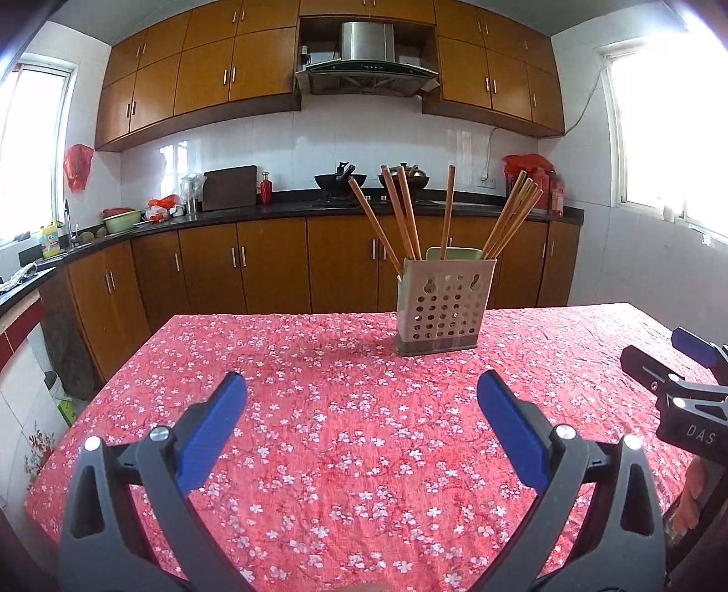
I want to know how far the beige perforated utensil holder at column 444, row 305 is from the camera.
37.5 cm
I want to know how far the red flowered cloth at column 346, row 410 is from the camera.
29.2 cm
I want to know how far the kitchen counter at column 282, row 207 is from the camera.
149.5 cm
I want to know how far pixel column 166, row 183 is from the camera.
165.7 cm
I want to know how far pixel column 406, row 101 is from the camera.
167.9 cm
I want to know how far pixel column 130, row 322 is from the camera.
126.0 cm
